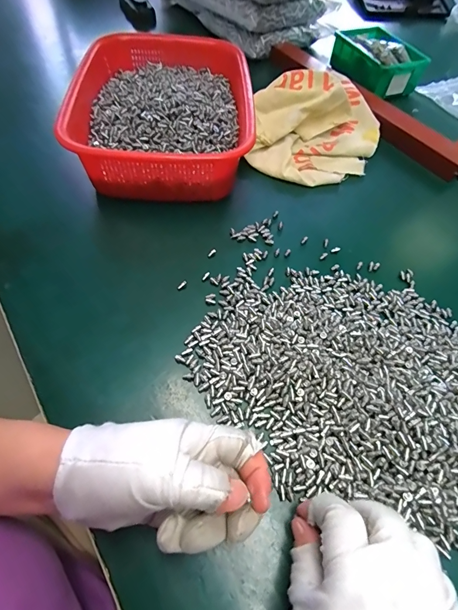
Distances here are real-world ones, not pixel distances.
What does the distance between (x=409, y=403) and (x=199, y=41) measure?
0.542 metres

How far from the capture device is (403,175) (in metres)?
0.449

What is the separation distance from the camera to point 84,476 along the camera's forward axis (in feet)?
0.571

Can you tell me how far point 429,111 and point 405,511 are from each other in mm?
604

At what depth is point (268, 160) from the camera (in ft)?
1.445

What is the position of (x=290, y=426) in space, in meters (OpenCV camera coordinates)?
(0.048, 0.095, 0.257)

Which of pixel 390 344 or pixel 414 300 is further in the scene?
pixel 414 300

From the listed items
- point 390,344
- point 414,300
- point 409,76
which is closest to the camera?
point 390,344

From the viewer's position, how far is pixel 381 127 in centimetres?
48.9

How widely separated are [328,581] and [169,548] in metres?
0.084

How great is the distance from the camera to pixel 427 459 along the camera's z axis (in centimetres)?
24.1

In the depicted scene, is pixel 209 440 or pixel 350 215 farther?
pixel 350 215

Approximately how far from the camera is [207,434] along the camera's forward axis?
208mm

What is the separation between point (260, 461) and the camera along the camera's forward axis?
0.206 meters

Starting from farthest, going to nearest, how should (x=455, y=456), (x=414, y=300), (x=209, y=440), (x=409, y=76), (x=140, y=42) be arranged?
1. (x=409, y=76)
2. (x=140, y=42)
3. (x=414, y=300)
4. (x=455, y=456)
5. (x=209, y=440)

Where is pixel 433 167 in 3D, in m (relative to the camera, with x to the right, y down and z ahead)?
(0.282, -0.189, 0.458)

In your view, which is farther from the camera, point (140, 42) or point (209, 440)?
point (140, 42)

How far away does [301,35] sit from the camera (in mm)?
640

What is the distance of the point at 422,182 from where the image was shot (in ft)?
1.468

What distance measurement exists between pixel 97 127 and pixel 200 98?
13.3 cm

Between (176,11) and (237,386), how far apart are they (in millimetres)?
947

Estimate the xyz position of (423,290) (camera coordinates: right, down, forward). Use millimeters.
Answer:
(201, -15, 341)

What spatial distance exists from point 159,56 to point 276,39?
0.254m
